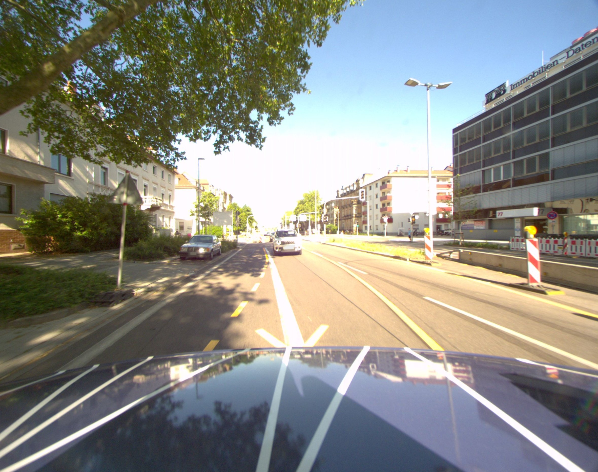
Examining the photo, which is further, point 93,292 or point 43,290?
point 93,292

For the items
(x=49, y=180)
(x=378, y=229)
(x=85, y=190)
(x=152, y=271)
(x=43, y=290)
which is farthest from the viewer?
(x=378, y=229)

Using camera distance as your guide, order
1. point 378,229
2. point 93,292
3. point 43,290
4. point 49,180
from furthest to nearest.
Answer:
point 378,229 → point 49,180 → point 93,292 → point 43,290

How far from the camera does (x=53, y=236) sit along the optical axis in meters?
11.9

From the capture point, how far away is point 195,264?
38.8 feet

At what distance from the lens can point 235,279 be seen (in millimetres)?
8168

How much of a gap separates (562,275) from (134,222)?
22362 mm

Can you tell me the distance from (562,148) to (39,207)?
42399mm

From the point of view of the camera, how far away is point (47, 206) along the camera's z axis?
12285 millimetres

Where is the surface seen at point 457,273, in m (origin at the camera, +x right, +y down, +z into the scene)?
(5.51, 1.31, 8.36)

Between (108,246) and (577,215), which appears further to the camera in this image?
(577,215)

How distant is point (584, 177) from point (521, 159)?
600 centimetres

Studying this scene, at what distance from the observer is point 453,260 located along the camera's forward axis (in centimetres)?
1196

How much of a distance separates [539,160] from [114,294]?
128 ft

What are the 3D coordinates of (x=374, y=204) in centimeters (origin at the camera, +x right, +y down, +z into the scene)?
(1996, -830, 6208)

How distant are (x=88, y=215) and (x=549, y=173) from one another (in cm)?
3999

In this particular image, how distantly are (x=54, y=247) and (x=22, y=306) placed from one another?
40.5 feet

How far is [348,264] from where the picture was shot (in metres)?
11.0

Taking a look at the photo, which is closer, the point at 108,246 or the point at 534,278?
the point at 534,278

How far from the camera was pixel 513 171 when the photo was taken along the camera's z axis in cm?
2796

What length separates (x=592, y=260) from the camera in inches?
538

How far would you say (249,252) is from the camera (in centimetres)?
1838

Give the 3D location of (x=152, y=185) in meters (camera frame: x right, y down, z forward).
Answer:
(-19.78, -6.78, 29.98)
